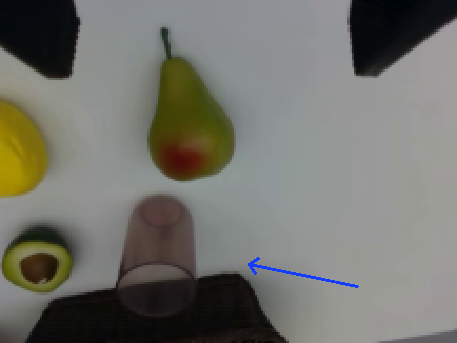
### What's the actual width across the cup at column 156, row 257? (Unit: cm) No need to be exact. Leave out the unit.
7

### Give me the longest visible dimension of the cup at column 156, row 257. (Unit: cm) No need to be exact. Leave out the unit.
11

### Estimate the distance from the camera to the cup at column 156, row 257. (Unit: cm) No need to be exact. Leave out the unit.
35

